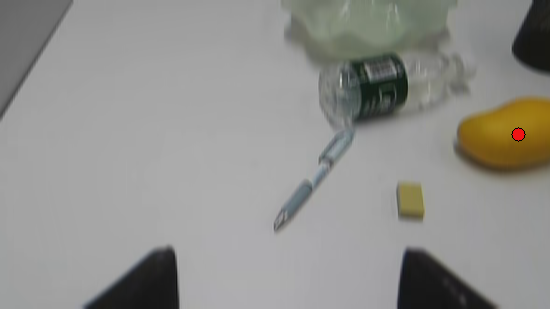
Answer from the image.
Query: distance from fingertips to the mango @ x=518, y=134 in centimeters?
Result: Close to 37.8 cm.
